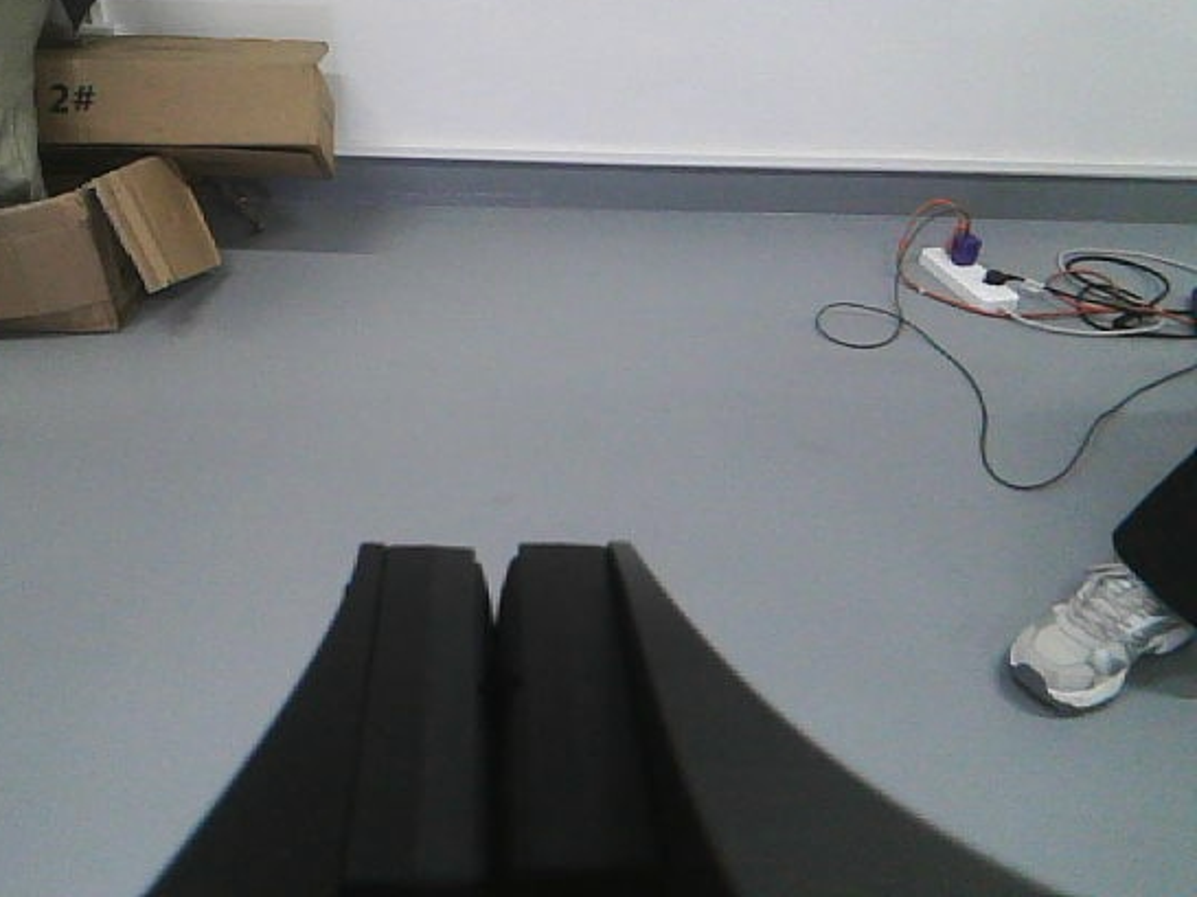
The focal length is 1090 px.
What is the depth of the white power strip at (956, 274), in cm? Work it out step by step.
Actual size ≈ 20.7 cm
Opposite edges: (919, 256), (1017, 305)
Apparent size = √((1017 − 919)² + (305 − 256)²) = 110 px
Distance from the camera = focal length × actual size ÷ apparent size = 1090 × 20.7 ÷ 110 = 205.1 cm
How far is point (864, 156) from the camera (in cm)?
229.3
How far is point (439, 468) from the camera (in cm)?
159.8
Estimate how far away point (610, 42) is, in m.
2.164
